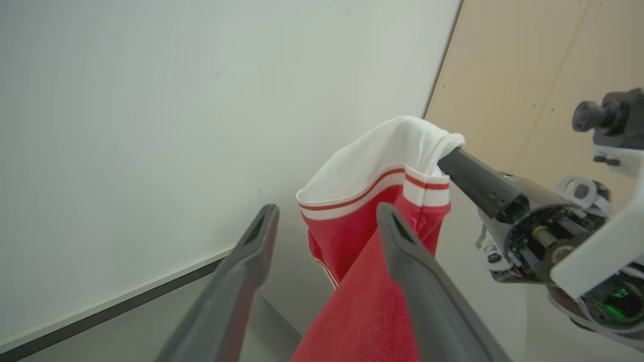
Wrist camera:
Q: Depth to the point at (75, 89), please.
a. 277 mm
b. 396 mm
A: b. 396 mm
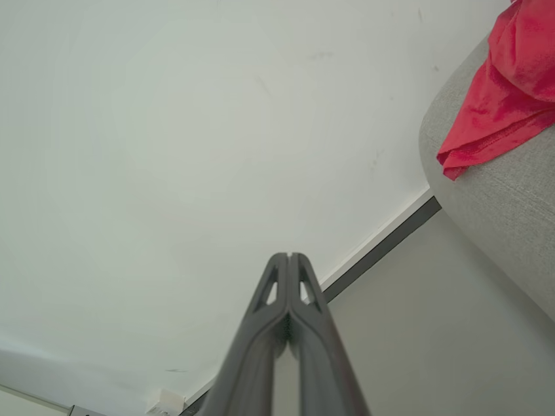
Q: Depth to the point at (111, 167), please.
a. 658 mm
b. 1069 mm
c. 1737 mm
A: a. 658 mm
